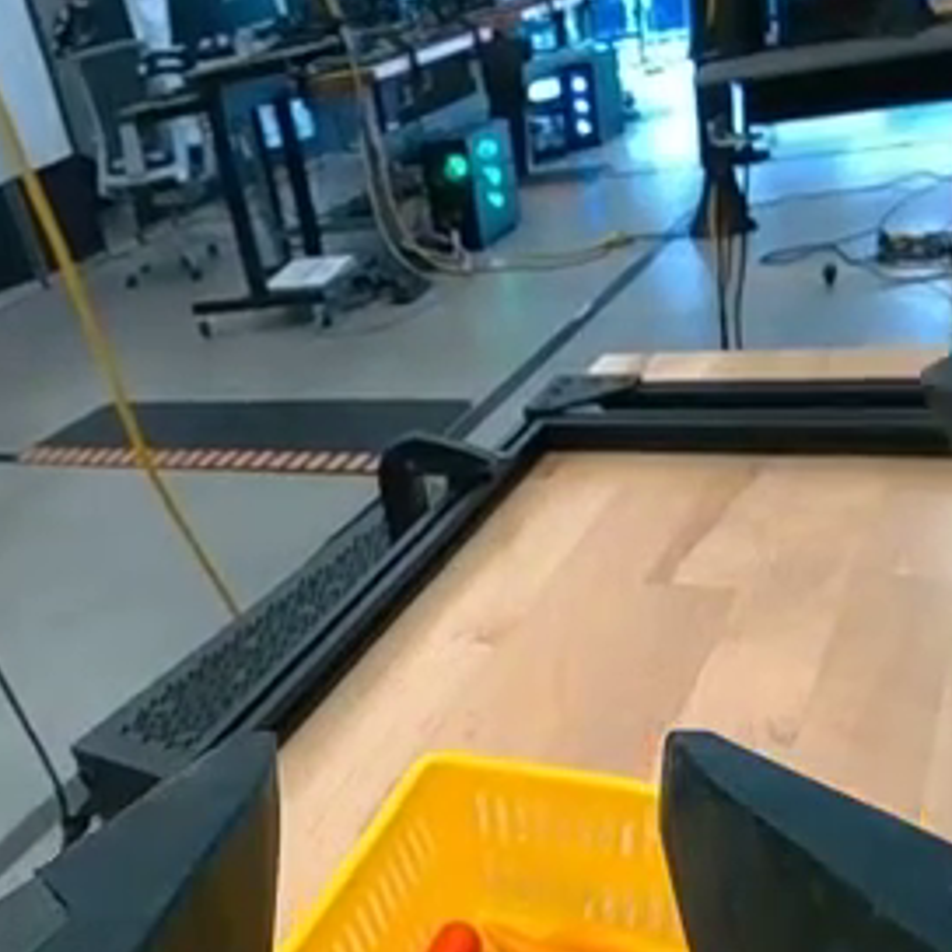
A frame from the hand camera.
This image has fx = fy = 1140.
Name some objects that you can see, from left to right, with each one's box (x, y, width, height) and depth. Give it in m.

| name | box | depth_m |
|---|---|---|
| black floor mat | [21, 399, 445, 73] | 3.263 |
| gray office chair | [70, 38, 147, 249] | 5.030 |
| black desk | [186, 38, 157, 298] | 3.977 |
| black computer tower | [416, 119, 106, 133] | 4.567 |

